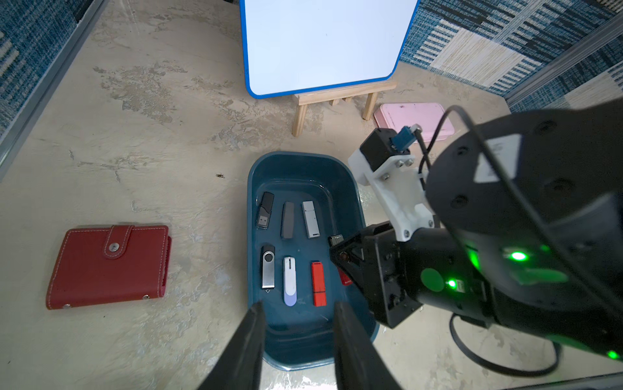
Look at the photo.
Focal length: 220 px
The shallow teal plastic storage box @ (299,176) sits 14.3 in from the camera.
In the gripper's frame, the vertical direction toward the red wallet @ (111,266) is down.
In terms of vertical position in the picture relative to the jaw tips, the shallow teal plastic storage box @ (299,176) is further up.
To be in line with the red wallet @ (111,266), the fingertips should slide 8.4 in to the left.
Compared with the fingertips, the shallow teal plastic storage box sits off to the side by 0.2 in to the left.
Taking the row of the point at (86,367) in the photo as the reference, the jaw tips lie above it.
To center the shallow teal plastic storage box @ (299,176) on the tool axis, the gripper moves 0.2 in to the left and 2.3 in down.
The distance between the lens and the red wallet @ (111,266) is 9.6 in.
